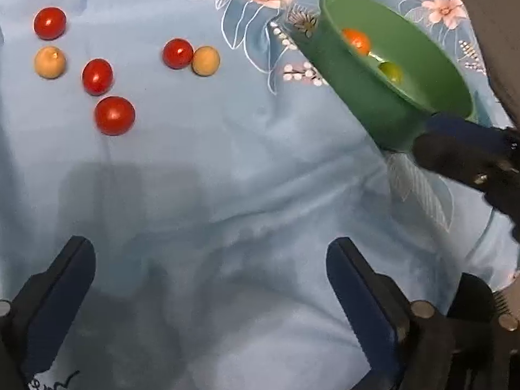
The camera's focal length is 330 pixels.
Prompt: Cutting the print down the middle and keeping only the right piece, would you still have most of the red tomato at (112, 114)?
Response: no

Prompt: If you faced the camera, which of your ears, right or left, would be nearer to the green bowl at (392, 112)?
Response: left

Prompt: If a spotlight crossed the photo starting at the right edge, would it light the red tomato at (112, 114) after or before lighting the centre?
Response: after

